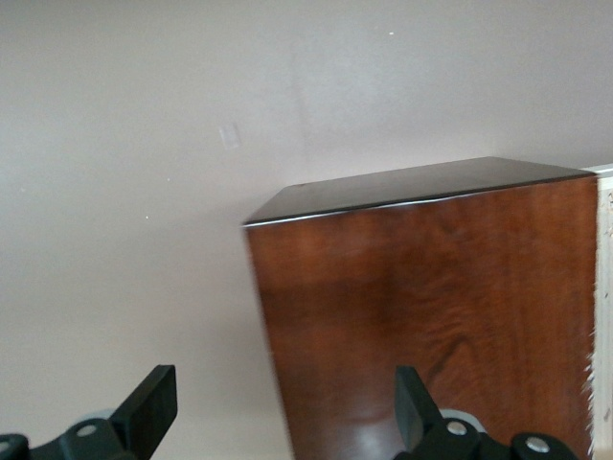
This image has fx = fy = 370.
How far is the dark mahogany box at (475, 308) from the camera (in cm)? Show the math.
Real size ≈ 25.5 cm
Endpoints: (261, 308), (594, 308)
Size in the image = 594 - 261 = 333 px
Depth = focal length · real size / size in the image = 370 · 25.5 / 333 = 28.3 cm
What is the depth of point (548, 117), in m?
0.435
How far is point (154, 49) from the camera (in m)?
0.457
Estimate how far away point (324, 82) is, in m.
0.449
